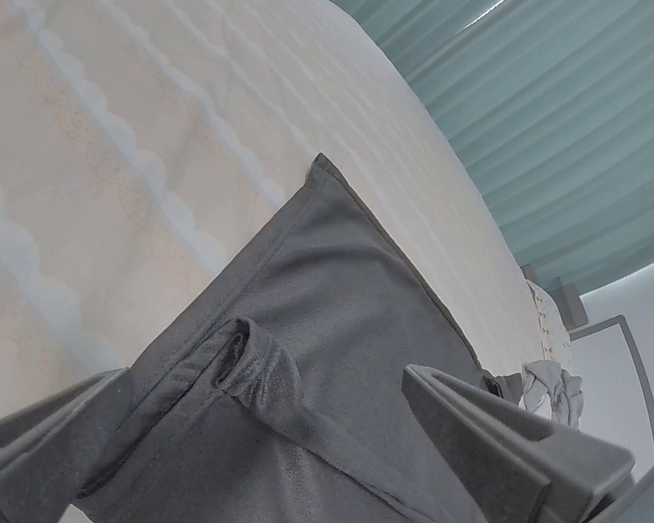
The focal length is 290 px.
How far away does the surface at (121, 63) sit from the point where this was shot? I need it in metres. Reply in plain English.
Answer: The surface at (121, 63) appears at a camera distance of 0.135 m.
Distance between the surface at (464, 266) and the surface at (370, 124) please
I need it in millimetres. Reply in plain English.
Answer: Going straight from the surface at (464, 266) to the surface at (370, 124) covers 295 mm.
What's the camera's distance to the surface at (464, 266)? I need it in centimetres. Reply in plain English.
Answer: From the viewpoint of this photo, the surface at (464, 266) is 52.1 cm away.
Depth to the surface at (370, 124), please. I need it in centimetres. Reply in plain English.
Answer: Along the camera's viewing axis, the surface at (370, 124) is 43.9 cm out.
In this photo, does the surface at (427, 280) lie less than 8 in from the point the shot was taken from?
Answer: Nope.
